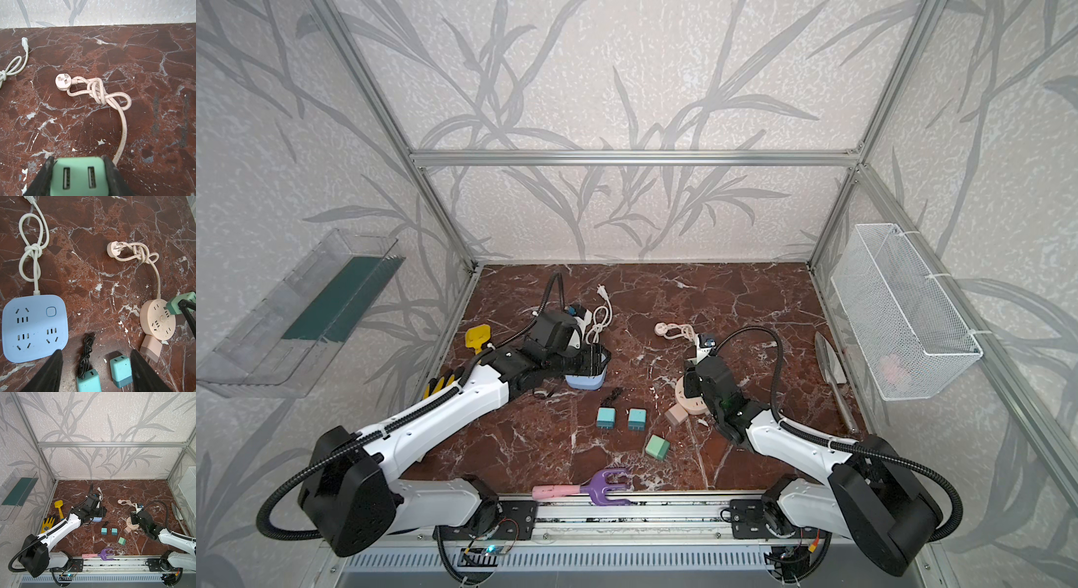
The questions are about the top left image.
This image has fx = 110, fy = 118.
| the mint-green plug near (x=78, y=176) camera depth | 7.0 cm |
| the point at (x=13, y=26) depth (from camera) | 46.4 cm |
| Distance (the point at (x=177, y=92), the mint-green plug near (x=78, y=176)) | 26.6 cm |
| the point at (x=128, y=66) minus the point at (x=73, y=92) depth | 5.0 cm |
| camera range to the point at (x=80, y=142) | 19.8 cm |
| d(the point at (x=13, y=26), the point at (x=73, y=92)) | 50.6 cm |
